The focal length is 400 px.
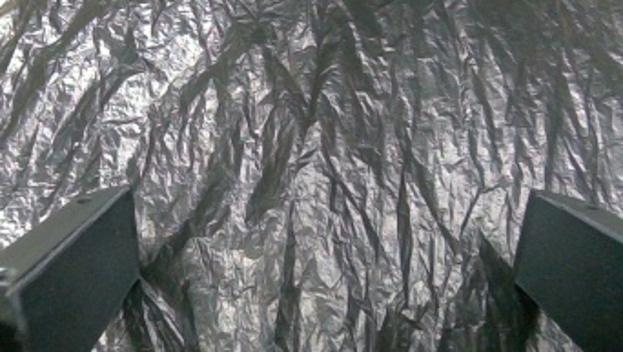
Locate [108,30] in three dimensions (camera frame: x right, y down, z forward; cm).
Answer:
(-7.4, -5.3, 13.8)

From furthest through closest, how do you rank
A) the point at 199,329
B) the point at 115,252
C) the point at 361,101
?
the point at 361,101 → the point at 199,329 → the point at 115,252

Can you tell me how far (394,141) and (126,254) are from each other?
8.3 centimetres

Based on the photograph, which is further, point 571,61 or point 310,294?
point 571,61

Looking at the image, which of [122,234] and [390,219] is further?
[390,219]

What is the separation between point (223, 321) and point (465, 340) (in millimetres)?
63

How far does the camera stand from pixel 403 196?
0.383ft

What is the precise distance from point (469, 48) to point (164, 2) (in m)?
0.112

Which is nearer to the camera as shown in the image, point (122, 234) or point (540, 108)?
point (122, 234)

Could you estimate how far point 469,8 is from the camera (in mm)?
152

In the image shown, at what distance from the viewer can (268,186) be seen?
116 millimetres

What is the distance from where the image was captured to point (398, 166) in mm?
121

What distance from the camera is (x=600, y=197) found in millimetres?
113

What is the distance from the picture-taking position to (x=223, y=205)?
113 mm

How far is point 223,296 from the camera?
10.3cm

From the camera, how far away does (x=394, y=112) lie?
0.424 feet

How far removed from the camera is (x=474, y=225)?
11.4cm

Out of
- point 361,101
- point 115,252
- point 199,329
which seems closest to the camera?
point 115,252

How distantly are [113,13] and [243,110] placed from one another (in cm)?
6.6

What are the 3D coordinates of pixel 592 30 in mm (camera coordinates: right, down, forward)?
(100, -52, 146)

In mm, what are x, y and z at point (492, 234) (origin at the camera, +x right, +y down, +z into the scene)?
(49, 16, 110)

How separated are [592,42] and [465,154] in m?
0.068

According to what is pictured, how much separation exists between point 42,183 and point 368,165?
97mm
